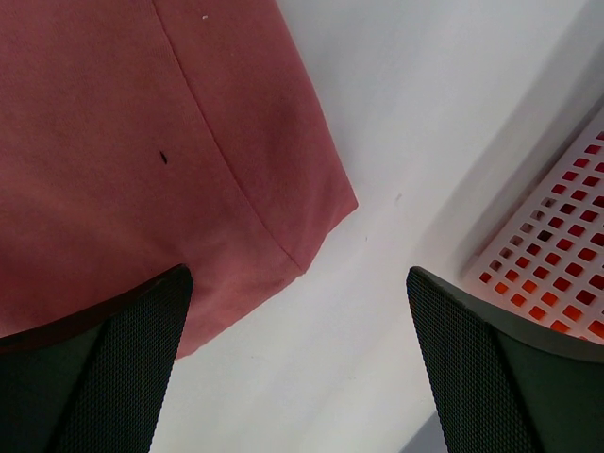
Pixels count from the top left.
Q1. How far from the camera would you say the point at (108, 185) is? (in centimetres) Round it.
A1. 13 centimetres

Q2. The point at (549, 318) or the point at (260, 268): which one is farther away from the camera?
A2. The point at (549, 318)

Q3. The point at (392, 256) or the point at (109, 312), which one's closer?
A3. The point at (109, 312)

Q4. What's the range from the camera to the point at (371, 320)? (in centimetres) Round it.
A4. 25 centimetres

Q5. Give the depth of the point at (116, 101) relative to the camera. (in centimetres) Round it.
A5. 12 centimetres

